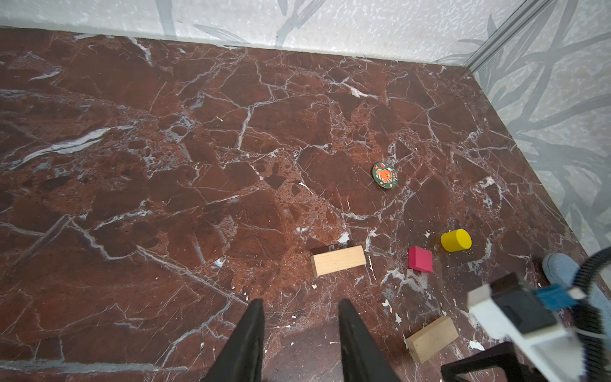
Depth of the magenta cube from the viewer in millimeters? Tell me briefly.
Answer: Roughly 328 millimeters from the viewpoint.
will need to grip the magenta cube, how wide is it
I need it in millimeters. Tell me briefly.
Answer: The magenta cube: about 37 millimeters.
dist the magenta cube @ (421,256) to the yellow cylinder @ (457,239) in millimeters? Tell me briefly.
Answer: It comes to 69 millimeters.
